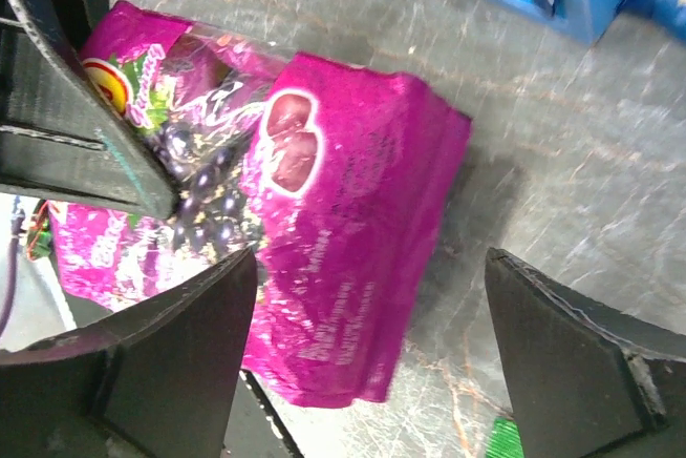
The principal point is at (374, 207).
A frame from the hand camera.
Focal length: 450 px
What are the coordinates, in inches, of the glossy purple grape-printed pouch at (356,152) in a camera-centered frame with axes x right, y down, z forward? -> (-0.3, -0.8, 6.3)
